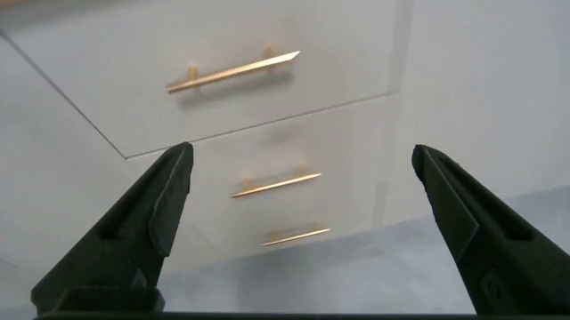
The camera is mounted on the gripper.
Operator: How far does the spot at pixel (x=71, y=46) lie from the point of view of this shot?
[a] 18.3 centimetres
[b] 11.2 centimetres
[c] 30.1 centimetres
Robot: c
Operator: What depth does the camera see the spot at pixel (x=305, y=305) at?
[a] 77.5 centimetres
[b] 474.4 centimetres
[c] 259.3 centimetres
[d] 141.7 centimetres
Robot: a
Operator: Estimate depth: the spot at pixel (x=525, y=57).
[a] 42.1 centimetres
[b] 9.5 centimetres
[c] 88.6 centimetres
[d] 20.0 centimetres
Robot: a
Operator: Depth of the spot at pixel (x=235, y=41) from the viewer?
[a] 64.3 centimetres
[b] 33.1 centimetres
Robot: b
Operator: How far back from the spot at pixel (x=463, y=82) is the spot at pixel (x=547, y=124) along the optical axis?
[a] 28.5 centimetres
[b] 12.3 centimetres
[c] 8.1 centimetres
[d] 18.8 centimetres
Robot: b
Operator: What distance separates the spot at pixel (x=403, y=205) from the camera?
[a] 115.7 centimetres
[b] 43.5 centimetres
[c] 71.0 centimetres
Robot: c
